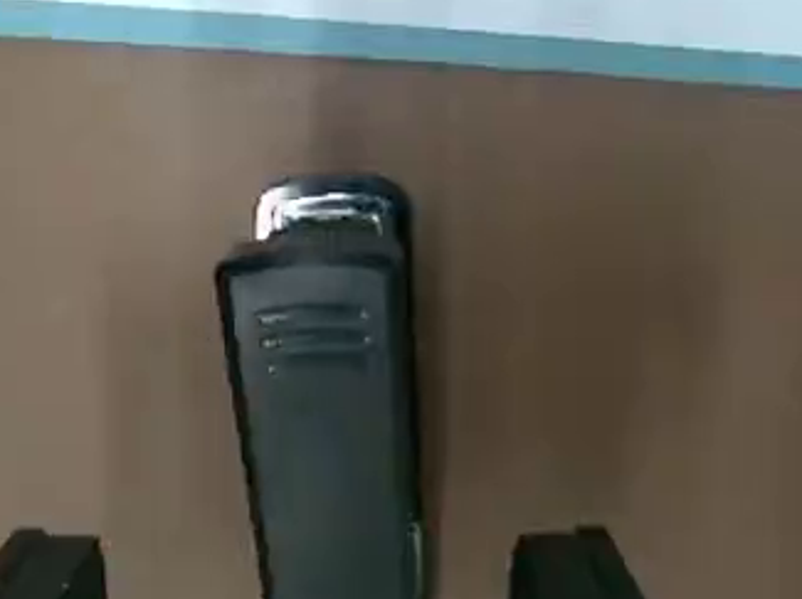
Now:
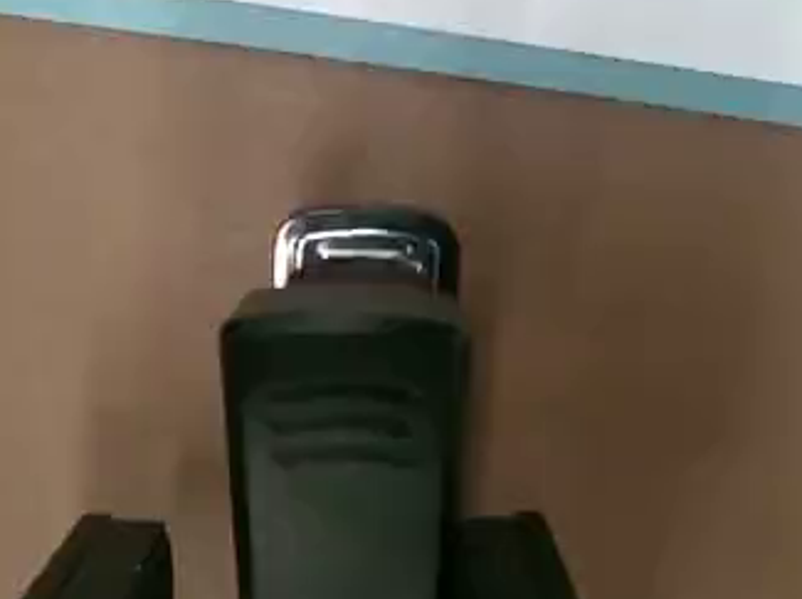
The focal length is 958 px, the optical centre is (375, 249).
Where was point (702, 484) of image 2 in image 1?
[636, 389]
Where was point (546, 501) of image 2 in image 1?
[507, 414]
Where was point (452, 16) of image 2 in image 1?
[394, 10]
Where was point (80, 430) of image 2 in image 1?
[108, 385]
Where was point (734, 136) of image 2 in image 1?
[639, 94]
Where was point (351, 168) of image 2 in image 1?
[319, 145]
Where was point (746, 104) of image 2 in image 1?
[647, 66]
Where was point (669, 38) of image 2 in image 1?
[578, 15]
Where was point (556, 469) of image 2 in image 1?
[513, 386]
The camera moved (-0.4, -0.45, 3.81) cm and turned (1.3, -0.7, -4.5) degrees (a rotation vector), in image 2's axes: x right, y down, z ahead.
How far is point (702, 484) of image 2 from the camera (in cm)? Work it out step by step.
Same point in image 1: (636, 389)
Lens distortion: small
Corrected for the turn = (636, 389) rotated by (-1.3, 0.7, 4.5) degrees = (637, 432)
Disparity in x = 637 - 702 = -65 px
Pixels from centre = 637 - 375 = 262 px
Depth = (focal length * move right - pixels from centre * move ahead) / disparity = (958 * (-0.4) - 262 * 3.81) / (-65) = (-383.2 - 998.22) / (-65) = -1381.42 / (-65) = 21.3 cm
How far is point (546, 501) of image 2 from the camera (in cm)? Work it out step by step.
Same point in image 1: (507, 414)
Lens distortion: small
Corrected for the turn = (507, 414) rotated by (-1.3, 0.7, 4.5) degrees = (505, 447)
Disparity in y = 447 - 501 = -54 px
Pixels from centre = 447 - 249 = 198 px
Depth = (focal length * move down - pixels from centre * move ahead) / disparity = (958 * (-0.45) - 198 * 3.81) / (-54) = (-431.1 - 754.38) / (-54) = -1185.48 / (-54) = 22.0 cm
